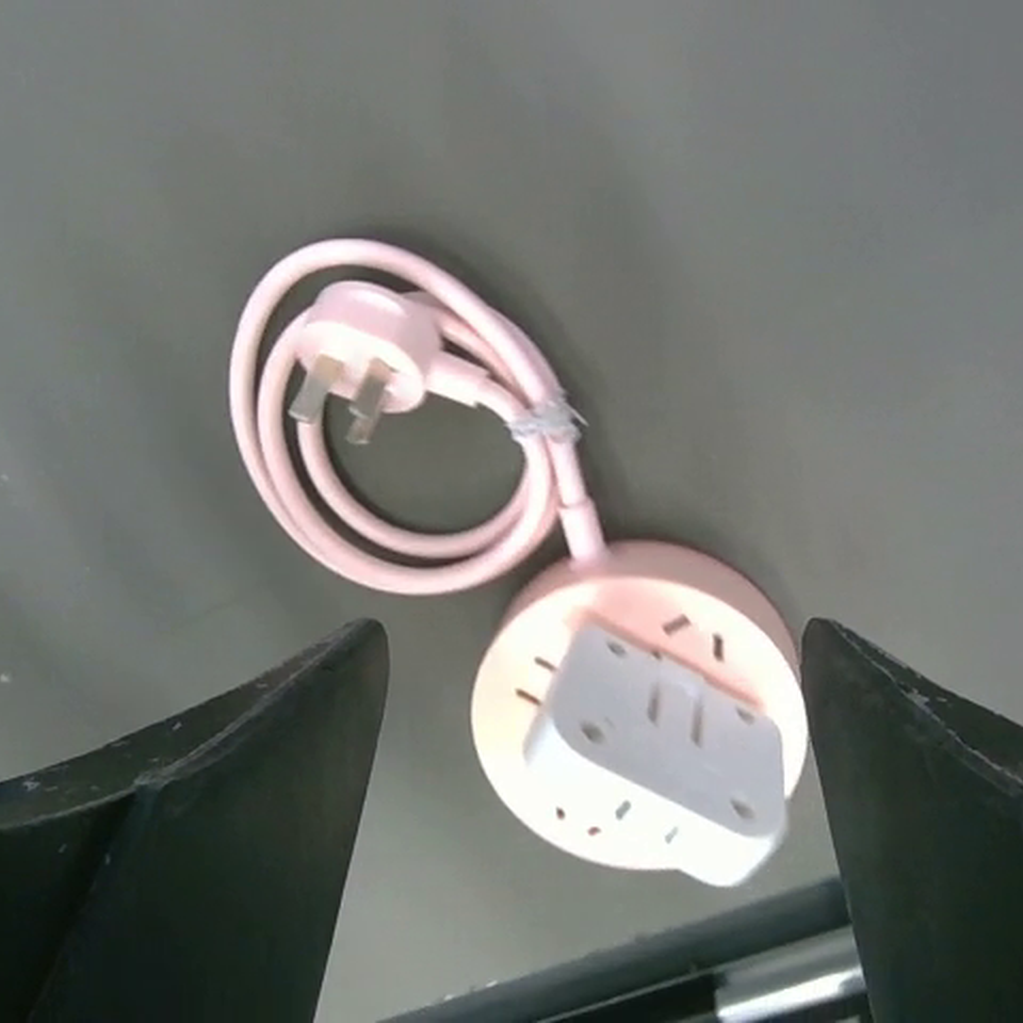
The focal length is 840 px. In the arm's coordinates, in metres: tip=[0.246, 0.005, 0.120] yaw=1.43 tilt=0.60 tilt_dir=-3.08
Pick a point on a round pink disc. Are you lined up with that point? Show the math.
Round pink disc: pixel (674, 580)
Going straight down, the gripper lands at: (645, 484)
Offset right in the picture ≈ 0.011 m
Offset up in the picture ≈ -0.021 m
Picture right, in the arm's axes = (cos(yaw), sin(yaw)) = (cos(1.43), sin(1.43)) = (0.140, 0.990)
Picture up, in the arm's axes = (-sin(yaw), cos(yaw)) = (-0.990, 0.140)
Move = offset right × picture right + offset up × picture up = 0.011 × (0.140, 0.990) + (-0.021) × (-0.990, 0.140) = (0.022, 0.008) m
New position = tip + move = (0.246, 0.005) + (0.022, 0.008) = (0.268, 0.013) m
Distance to move = √(0.022² + 0.008²) = 0.023 m
Lined up (within 0.02 m)? 0.023 ≥ 0.02, so no
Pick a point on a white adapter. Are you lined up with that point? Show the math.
White adapter: pixel (668, 751)
Going straight down, the gripper lands at: (645, 484)
Offset right in the picture ≈ 0.013 m
Offset up in the picture ≈ -0.049 m
Picture right, in the arm's axes = (cos(yaw), sin(yaw)) = (cos(1.43), sin(1.43)) = (0.140, 0.990)
Picture up, in the arm's axes = (-sin(yaw), cos(yaw)) = (-0.990, 0.140)
Move = offset right × picture right + offset up × picture up = 0.013 × (0.140, 0.990) + (-0.049) × (-0.990, 0.140) = (0.050, 0.006) m
New position = tip + move = (0.246, 0.005) + (0.050, 0.006) = (0.296, 0.011) m
Distance to move = √(0.050² + 0.006²) = 0.050 m
Lined up (within 0.02 m)? 0.050 ≥ 0.02, so no
